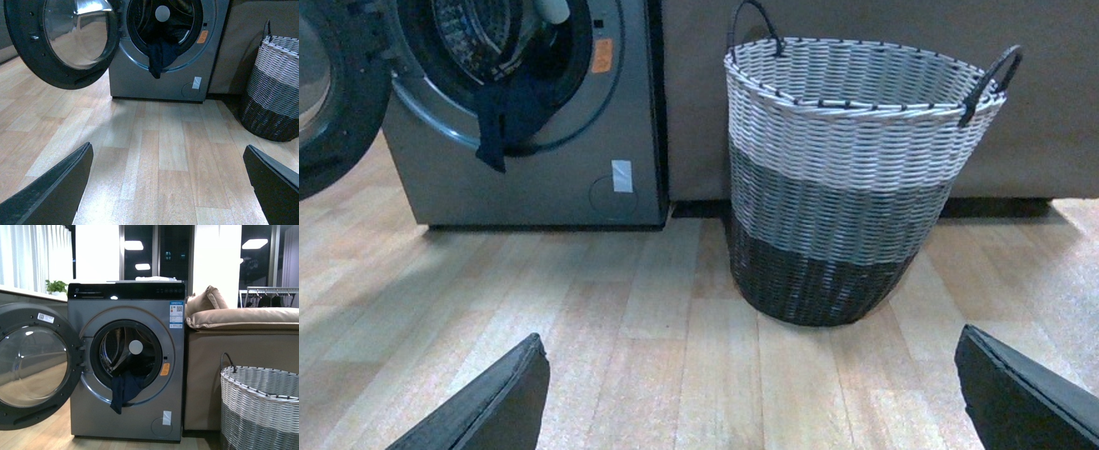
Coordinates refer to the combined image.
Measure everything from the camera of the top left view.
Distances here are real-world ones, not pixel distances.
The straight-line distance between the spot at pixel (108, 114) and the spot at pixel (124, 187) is 50.4 cm.
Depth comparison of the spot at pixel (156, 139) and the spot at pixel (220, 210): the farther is the spot at pixel (156, 139).
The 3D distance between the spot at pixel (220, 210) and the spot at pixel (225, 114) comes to 67.1 cm.
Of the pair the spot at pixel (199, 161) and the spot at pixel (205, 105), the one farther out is the spot at pixel (205, 105).
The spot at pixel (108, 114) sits 110.7 cm from the camera.
